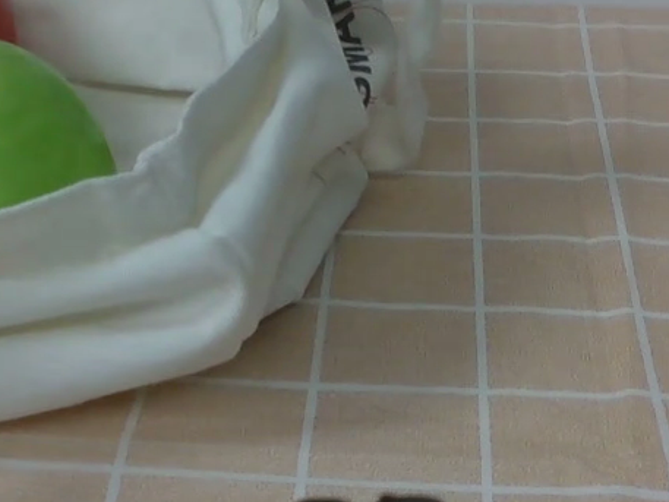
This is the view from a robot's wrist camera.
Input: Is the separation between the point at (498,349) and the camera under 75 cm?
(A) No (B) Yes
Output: B
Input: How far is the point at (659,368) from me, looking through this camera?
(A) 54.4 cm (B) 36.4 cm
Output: B
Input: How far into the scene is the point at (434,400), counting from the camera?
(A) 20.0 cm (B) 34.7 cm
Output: B
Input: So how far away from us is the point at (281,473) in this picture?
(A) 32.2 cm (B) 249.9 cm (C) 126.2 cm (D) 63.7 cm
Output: A
